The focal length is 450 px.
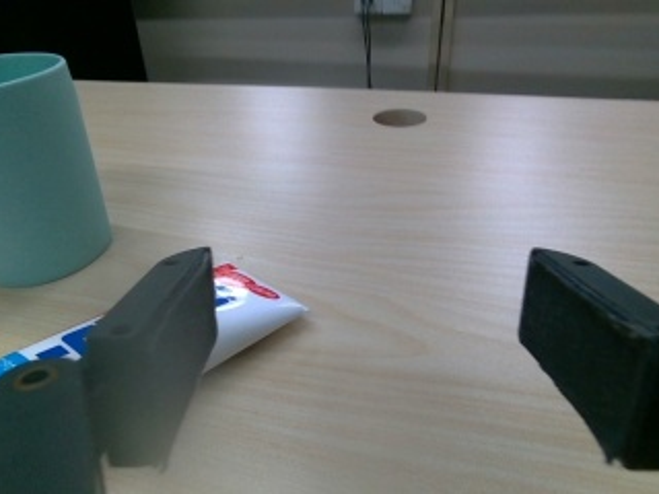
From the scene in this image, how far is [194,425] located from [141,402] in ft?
0.350

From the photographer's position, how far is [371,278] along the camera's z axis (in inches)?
8.94

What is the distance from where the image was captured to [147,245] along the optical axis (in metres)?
0.262

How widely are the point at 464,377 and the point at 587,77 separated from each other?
4.481 ft

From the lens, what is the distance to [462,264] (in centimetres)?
23.3

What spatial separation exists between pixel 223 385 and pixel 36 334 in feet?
0.325

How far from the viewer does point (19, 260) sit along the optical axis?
0.729 ft

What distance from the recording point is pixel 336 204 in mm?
290

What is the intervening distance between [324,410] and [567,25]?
1375 millimetres

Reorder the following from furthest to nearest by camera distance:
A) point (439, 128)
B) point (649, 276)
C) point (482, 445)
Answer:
point (439, 128) → point (649, 276) → point (482, 445)

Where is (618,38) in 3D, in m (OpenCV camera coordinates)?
(0.762, -0.550, 1.168)

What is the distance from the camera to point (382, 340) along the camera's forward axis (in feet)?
0.631

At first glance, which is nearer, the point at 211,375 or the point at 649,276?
the point at 211,375

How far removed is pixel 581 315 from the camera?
7.7 centimetres

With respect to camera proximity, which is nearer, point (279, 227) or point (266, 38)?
point (279, 227)

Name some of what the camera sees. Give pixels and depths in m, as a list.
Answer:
- tube (250, 320): 0.182 m
- mug (1, 163): 0.194 m

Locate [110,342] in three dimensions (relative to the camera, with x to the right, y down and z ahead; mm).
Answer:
(-32, 14, 64)

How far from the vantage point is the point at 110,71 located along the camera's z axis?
1373 mm
